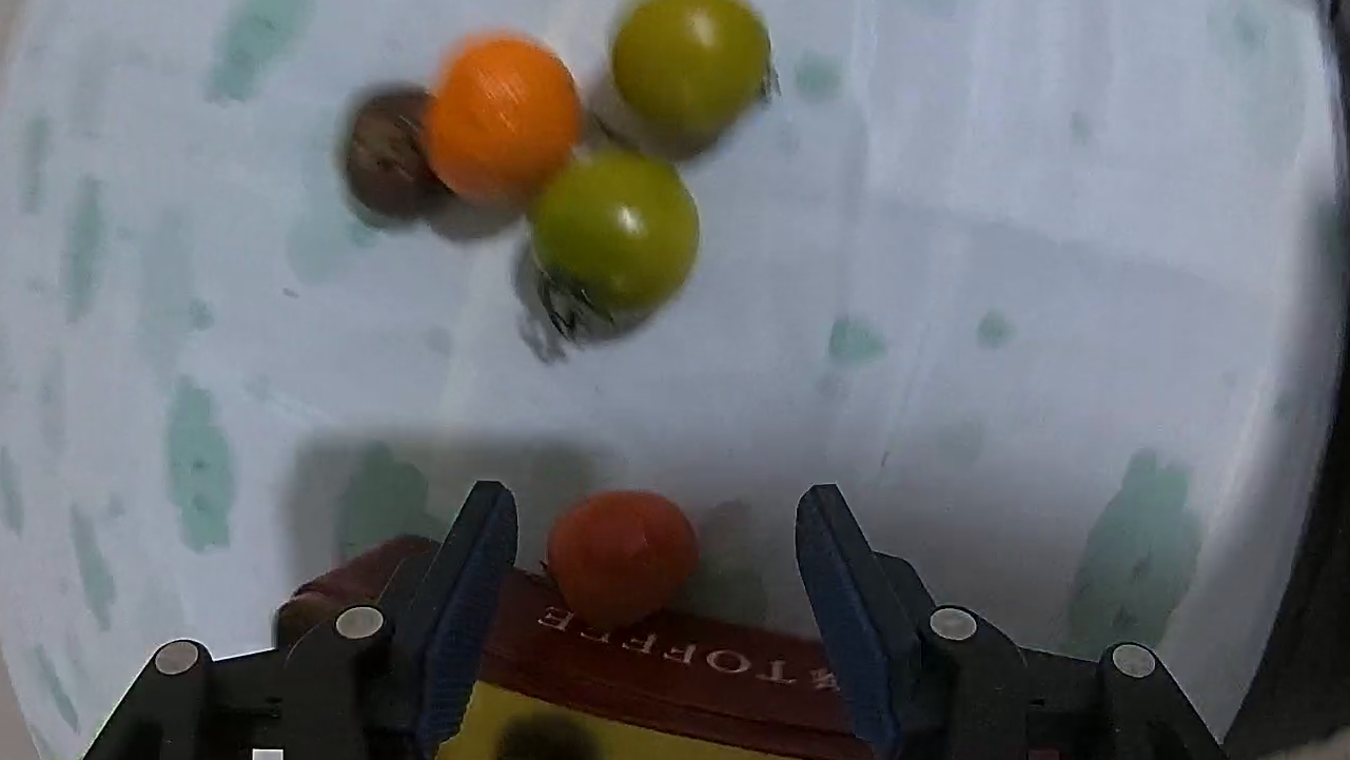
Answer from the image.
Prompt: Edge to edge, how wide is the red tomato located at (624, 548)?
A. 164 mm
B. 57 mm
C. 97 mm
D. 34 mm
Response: D.

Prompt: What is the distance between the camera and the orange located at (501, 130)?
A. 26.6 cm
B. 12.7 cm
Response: B.

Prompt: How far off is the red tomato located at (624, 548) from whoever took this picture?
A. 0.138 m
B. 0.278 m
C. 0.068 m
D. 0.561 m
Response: A.

